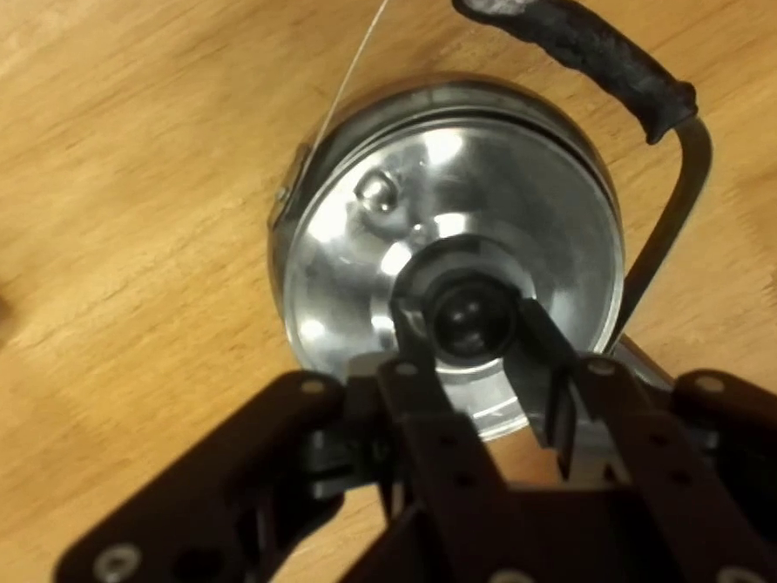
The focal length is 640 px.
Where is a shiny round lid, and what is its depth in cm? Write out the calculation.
Pixel: (463, 196)
Endpoints: (288, 254), (617, 221)
Size in the image = sqrt((617 - 288)**2 + (254 - 221)**2) = 331 px
Actual size ~ 8.7 cm
Depth = focal length * actual size / size in the image = 640 * 8.7 / 331 = 16.8 cm
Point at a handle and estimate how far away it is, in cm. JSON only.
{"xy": [502, 0], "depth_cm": 16.2}
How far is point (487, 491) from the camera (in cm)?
8.5
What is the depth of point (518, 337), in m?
0.164
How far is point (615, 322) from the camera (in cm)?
18.0
